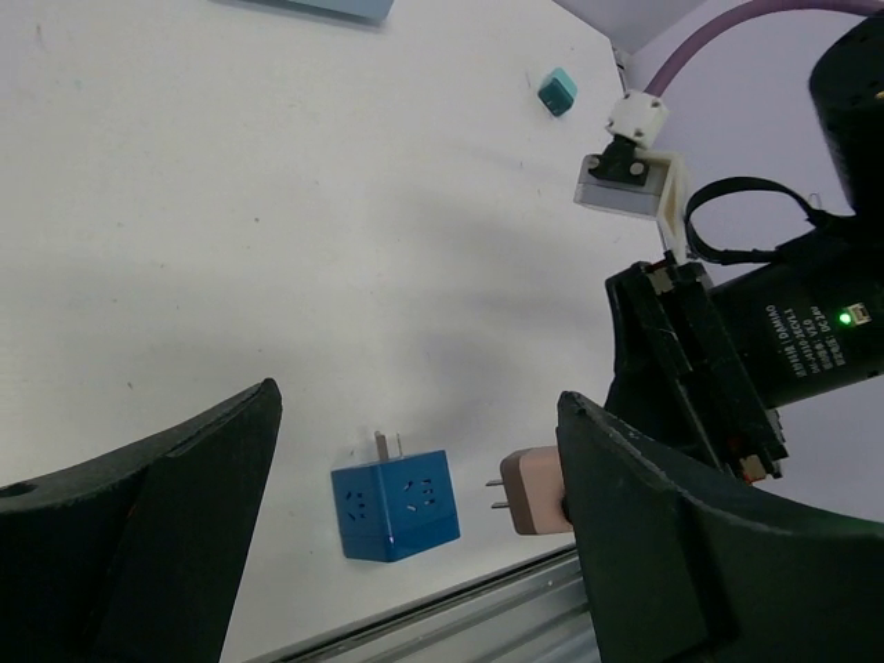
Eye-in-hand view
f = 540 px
Q1. Pretend the robot grabs the plug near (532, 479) and brings it to the cube near (397, 510). Does the gripper carry it left or right in the frame?
A1. left

Q2. Would the gripper, opening to 10 centimetres, be too small for the cube near (397, 510)? Reply YES or NO.
A2. NO.

